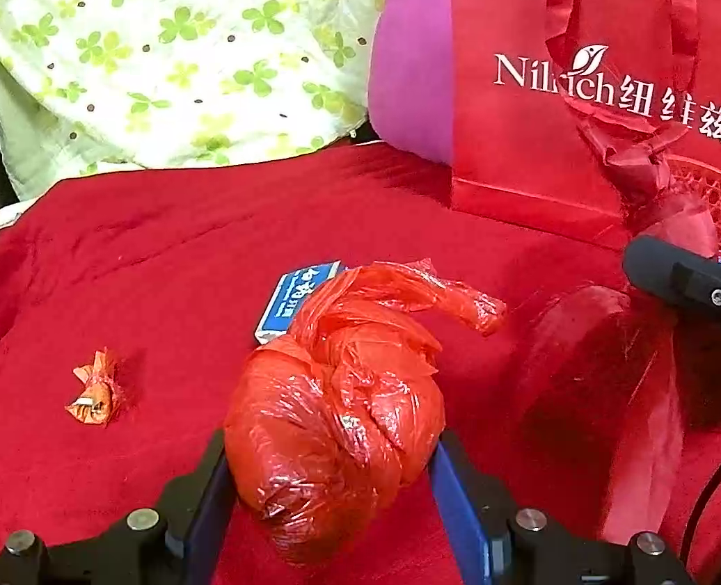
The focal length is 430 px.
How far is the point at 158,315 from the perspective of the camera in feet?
1.391

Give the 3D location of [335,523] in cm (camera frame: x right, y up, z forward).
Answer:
(-0.5, -5.3, 8.7)

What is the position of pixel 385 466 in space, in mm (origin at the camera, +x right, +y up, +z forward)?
(6, -41, 95)

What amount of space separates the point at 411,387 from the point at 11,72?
1.075m

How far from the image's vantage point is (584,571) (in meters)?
0.061

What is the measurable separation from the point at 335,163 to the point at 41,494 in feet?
2.078

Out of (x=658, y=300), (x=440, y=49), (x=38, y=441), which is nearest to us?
(x=658, y=300)

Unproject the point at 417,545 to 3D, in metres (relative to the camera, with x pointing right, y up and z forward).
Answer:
(0.035, -0.146, 0.215)

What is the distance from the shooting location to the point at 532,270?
16.03 inches

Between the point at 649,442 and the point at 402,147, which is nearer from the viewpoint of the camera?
the point at 649,442

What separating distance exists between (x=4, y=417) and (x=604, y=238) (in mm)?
689

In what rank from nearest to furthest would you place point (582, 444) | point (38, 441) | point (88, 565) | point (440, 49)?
point (88, 565) < point (582, 444) < point (38, 441) < point (440, 49)

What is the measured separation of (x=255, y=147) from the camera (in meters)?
0.829

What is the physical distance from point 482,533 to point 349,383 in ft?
0.157

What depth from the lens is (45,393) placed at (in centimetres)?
34.7

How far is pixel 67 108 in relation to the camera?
0.683 meters

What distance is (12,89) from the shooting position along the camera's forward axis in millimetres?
682

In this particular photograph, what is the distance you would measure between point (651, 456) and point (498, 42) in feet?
1.345

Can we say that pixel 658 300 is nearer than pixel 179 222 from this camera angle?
Yes

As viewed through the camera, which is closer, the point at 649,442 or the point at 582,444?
the point at 649,442

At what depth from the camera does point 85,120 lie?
706 millimetres

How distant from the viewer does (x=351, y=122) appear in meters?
0.887

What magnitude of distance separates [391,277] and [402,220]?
37.5 centimetres
